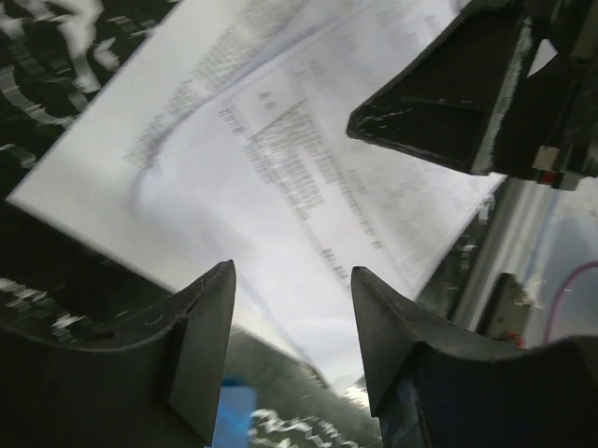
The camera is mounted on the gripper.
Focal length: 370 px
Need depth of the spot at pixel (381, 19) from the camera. roughly 27.4 cm
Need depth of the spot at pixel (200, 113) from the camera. roughly 20.1 cm
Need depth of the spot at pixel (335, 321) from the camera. roughly 25.8 cm
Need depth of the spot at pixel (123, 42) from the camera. roughly 17.9 cm
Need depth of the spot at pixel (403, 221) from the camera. roughly 29.4 cm
